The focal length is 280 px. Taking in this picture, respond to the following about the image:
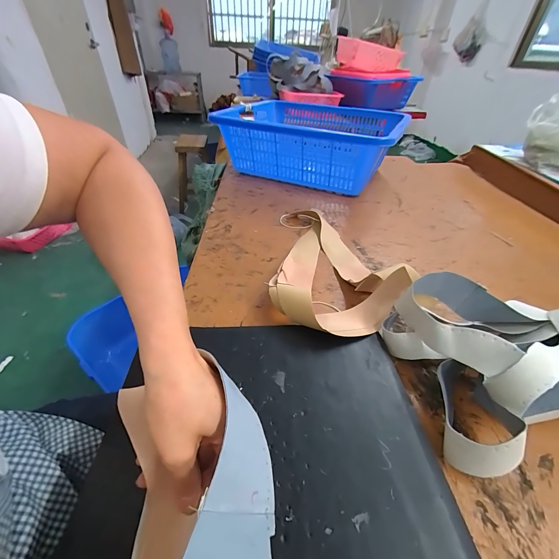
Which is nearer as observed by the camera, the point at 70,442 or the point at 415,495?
the point at 415,495

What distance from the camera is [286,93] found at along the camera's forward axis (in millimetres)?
1485

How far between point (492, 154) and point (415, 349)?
907mm

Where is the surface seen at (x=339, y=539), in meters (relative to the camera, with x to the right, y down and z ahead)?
(0.046, 0.201, 0.215)

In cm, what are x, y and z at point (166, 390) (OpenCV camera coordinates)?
(-8.3, 8.1, 20.3)

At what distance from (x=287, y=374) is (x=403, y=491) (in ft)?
0.483

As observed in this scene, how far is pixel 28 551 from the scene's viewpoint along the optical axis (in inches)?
9.80

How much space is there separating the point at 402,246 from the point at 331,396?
0.393 metres

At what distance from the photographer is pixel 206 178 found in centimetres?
85.6

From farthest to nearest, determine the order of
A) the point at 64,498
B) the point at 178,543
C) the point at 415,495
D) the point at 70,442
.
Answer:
1. the point at 70,442
2. the point at 64,498
3. the point at 415,495
4. the point at 178,543

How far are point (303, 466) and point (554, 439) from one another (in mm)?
269

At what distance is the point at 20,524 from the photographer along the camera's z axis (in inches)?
9.98

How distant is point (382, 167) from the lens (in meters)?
0.962

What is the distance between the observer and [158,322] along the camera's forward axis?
0.718ft

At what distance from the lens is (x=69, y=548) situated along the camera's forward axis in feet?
0.916

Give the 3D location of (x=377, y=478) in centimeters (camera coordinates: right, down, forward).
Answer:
(8.7, 17.8, 24.8)

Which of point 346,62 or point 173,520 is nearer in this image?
point 173,520

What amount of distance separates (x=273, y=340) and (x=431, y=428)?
0.198m

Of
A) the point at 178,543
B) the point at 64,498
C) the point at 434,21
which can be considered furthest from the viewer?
the point at 434,21

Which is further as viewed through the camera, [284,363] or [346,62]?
[346,62]

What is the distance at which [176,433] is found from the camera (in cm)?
19.7

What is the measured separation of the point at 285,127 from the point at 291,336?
52.8 cm

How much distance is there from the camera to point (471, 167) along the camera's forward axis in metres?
0.980
